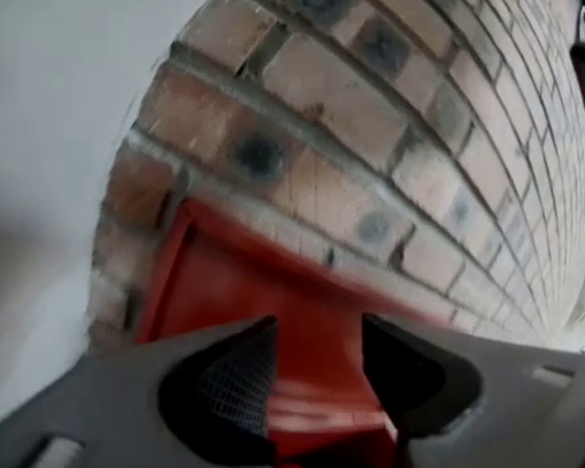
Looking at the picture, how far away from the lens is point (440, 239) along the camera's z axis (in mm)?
180

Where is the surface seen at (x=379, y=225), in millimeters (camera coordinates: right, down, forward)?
(74, -6, 162)

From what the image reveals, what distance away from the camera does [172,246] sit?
0.418ft

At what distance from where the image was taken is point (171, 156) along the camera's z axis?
121 millimetres

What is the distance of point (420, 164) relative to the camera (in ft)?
0.48

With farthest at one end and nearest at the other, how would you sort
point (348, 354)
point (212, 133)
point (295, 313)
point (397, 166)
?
1. point (348, 354)
2. point (295, 313)
3. point (397, 166)
4. point (212, 133)

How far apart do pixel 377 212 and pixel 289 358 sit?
0.16 meters

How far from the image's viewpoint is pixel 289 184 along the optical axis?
0.14 m

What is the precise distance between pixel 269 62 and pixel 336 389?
0.33 metres

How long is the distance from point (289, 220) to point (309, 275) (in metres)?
0.04

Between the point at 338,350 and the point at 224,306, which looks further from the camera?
the point at 338,350

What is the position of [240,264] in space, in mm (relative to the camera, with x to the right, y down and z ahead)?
(-39, 24, 154)

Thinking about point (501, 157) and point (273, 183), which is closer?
point (273, 183)

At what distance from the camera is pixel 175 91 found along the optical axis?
106mm

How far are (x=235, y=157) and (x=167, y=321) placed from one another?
15.0cm

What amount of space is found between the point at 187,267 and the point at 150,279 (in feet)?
0.12

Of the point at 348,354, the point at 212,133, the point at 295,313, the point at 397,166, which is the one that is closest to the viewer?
the point at 212,133

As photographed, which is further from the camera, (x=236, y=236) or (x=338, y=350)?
(x=338, y=350)

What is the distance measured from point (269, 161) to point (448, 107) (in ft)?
0.56

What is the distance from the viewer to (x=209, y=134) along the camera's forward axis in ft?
0.39

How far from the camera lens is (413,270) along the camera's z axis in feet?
0.62

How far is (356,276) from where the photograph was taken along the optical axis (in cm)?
17.8

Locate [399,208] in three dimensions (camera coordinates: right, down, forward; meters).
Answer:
(0.092, -0.022, 0.159)
